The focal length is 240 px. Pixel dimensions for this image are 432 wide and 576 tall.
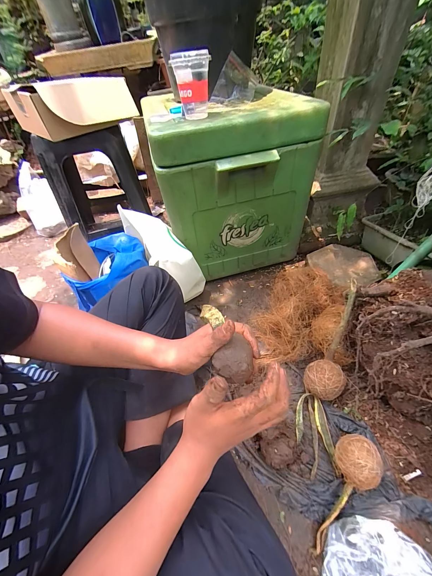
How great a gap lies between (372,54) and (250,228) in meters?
0.55

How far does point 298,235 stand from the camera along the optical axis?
0.83 meters

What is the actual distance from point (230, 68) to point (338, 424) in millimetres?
959

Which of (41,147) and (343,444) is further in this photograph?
(41,147)

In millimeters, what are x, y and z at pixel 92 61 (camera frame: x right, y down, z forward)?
(-606, -1115, 1184)

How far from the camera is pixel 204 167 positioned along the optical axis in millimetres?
579

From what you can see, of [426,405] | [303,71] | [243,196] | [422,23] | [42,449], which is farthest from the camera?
[303,71]

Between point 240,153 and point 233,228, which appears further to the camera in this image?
point 233,228

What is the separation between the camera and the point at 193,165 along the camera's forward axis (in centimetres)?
57.6

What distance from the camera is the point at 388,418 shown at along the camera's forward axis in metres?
0.52

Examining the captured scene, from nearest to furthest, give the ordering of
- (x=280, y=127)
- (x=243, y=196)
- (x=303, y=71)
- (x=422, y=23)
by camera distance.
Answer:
(x=280, y=127)
(x=243, y=196)
(x=422, y=23)
(x=303, y=71)

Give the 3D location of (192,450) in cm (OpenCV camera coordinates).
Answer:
(-2.7, 19.3, 28.7)

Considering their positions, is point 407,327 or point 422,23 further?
point 422,23

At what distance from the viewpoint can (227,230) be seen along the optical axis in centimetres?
73.0

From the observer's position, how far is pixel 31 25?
1.64 m

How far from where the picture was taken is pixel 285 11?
116.4cm

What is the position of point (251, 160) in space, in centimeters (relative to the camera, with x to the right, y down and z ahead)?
(8.6, -30.7, 58.0)

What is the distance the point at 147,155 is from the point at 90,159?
1.081 feet

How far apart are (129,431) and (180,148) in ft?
1.92

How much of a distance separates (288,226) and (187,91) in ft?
1.50

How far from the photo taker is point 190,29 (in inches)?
24.36

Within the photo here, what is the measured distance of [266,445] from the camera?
491 mm

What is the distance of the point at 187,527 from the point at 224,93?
0.95m
